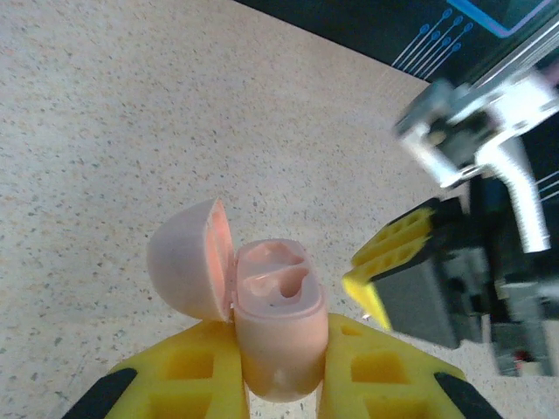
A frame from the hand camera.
less depth (the charging case located at column 278, row 336 vs the spot at column 148, row 119): The charging case located at column 278, row 336.
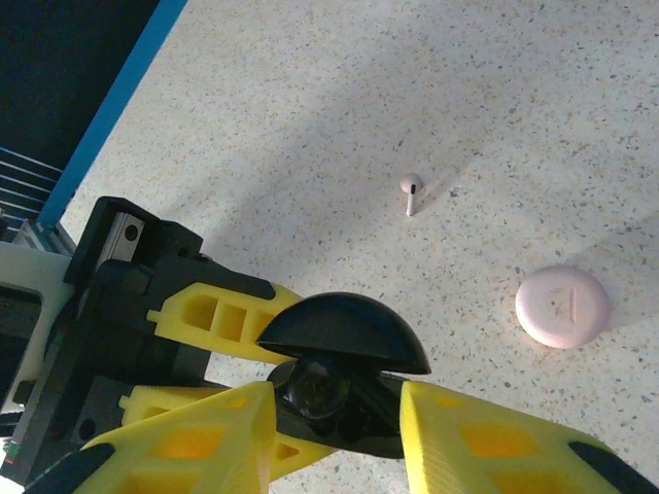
less depth (the spot at column 155, row 367 vs the table located at column 534, row 82): The spot at column 155, row 367.
